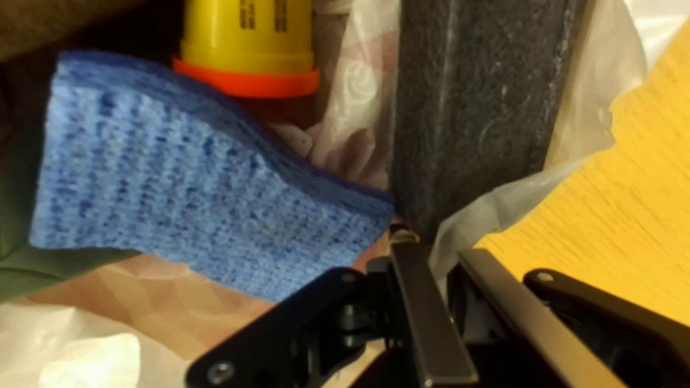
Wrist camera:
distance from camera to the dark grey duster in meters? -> 0.122 m
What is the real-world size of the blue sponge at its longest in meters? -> 0.105 m
